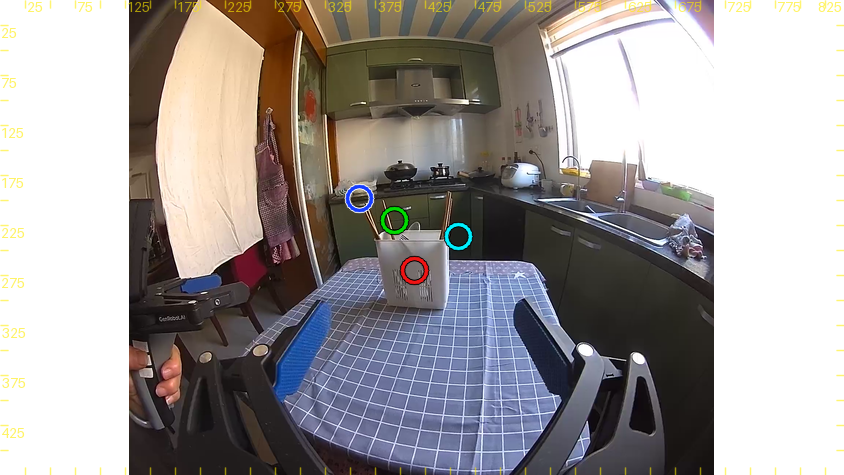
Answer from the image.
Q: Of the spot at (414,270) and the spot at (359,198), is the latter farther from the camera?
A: Yes
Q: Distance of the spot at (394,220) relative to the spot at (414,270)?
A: 1.59 m
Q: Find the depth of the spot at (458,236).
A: 2.14 m
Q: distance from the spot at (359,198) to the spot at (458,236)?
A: 0.99 m
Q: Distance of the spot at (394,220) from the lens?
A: 1.99 m
